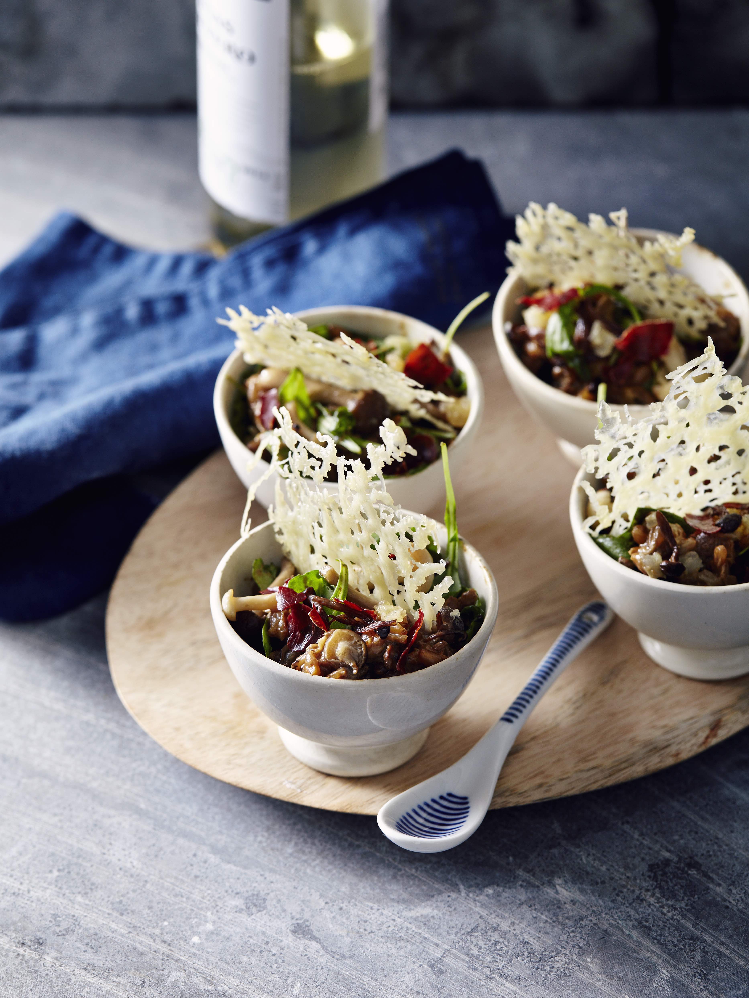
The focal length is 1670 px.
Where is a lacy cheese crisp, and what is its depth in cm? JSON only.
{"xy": [328, 359], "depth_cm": 64.3}
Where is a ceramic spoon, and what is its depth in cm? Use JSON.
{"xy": [483, 764], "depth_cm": 58.0}
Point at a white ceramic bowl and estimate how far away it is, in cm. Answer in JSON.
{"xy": [347, 705], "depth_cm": 53.4}
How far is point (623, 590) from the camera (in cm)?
58.1
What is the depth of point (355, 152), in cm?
82.0
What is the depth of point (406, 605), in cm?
55.8
